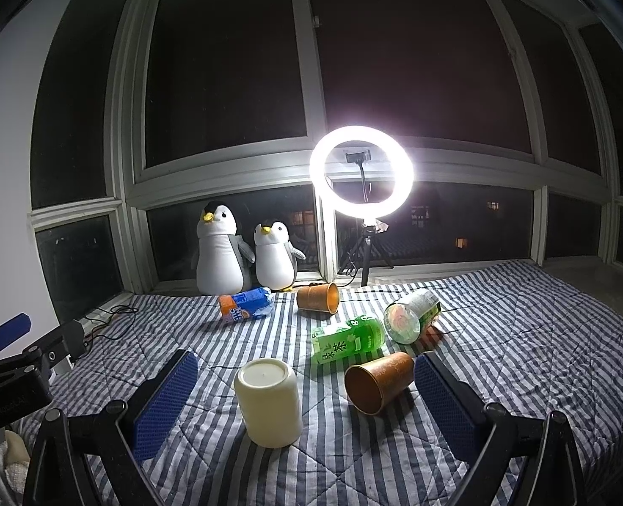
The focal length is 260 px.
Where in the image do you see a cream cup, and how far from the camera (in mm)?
(268, 402), 242 mm

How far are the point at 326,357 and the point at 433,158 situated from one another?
688 millimetres

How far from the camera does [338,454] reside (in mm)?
238

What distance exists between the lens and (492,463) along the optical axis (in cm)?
3.8

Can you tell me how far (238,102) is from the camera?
2.434 ft

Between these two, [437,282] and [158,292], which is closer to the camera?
[437,282]

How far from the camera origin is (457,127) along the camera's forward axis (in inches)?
29.32

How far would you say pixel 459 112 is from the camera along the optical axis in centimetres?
73.0

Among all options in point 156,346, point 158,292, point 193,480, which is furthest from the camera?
point 158,292

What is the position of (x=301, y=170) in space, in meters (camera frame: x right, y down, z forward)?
(-0.029, -0.249, 0.765)

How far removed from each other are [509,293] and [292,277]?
648 millimetres

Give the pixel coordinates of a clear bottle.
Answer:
(411, 316)

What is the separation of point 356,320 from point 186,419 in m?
0.325

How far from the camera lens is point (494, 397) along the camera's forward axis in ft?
0.894

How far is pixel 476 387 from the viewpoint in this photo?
30.3cm

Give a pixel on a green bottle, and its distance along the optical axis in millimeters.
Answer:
(348, 340), 416 millimeters

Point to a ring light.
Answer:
[362, 176]

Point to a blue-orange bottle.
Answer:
(244, 303)

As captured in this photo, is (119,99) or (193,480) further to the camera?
(119,99)

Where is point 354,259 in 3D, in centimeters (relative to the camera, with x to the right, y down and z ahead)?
(13.4, 2.1, 81.1)

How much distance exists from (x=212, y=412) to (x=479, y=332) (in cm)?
51.8

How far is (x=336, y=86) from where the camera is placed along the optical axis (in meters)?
0.730
